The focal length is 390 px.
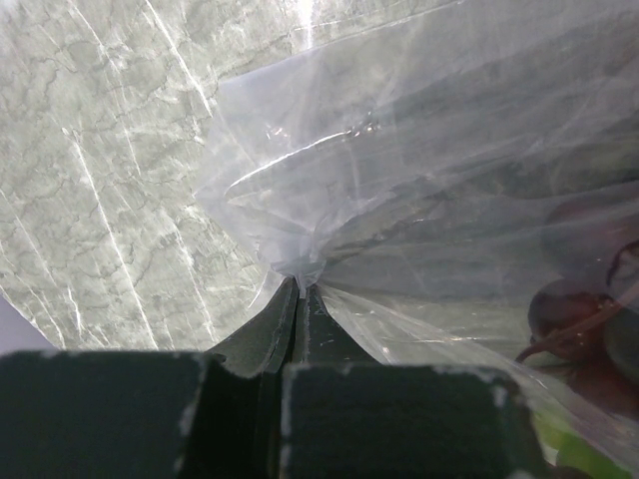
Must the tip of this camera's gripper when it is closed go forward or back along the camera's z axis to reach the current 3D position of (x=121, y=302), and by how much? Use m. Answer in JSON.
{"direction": "forward", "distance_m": 0.045}

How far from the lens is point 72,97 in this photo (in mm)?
130

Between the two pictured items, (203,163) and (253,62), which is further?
(203,163)

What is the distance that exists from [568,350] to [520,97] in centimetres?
8.5

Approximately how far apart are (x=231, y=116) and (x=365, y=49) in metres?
0.045

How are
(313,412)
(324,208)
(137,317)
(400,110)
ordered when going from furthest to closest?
1. (137,317)
2. (324,208)
3. (400,110)
4. (313,412)

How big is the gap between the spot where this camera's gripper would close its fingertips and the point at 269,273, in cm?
1.5

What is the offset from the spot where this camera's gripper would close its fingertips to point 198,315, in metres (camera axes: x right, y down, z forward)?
(-0.050, 0.017, 0.033)

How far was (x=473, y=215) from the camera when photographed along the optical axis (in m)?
0.115

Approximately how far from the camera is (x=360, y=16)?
9.3 cm

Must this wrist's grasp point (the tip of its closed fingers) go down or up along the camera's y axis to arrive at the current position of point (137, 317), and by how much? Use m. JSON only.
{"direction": "down", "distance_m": 0.021}

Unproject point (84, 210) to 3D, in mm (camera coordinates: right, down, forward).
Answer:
(-97, -13, 161)

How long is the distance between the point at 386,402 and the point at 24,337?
296 millimetres

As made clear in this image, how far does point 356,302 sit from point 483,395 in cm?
11.6

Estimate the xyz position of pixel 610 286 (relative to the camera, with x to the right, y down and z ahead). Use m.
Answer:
(0.086, 0.013, 0.114)

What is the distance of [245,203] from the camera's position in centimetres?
13.5

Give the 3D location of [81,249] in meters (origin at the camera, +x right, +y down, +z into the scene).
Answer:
(-0.109, 0.004, 0.178)

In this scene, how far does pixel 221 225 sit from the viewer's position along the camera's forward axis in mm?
145

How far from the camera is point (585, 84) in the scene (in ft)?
0.291

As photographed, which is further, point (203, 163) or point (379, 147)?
point (203, 163)

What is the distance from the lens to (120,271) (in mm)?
180

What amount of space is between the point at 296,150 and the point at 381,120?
0.027 metres

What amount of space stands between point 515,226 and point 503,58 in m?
0.047

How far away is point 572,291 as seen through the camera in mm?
119

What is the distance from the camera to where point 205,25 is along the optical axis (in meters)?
0.105

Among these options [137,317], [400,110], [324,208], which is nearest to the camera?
[400,110]
